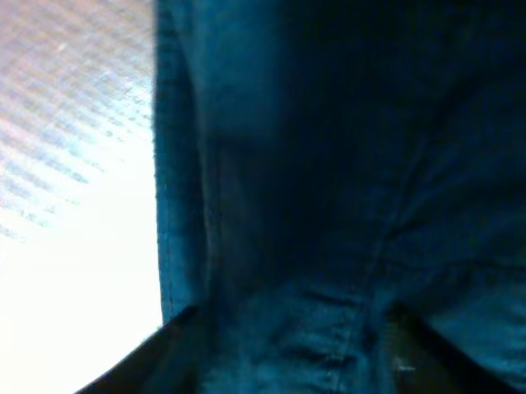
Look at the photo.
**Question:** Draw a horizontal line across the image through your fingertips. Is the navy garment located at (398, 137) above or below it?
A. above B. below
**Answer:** A. above

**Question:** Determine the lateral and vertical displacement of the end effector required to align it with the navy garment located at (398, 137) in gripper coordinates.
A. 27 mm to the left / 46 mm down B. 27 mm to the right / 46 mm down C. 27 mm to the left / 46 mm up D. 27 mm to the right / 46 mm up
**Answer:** D. 27 mm to the right / 46 mm up

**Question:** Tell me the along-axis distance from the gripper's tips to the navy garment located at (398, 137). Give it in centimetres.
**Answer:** 1.7 cm

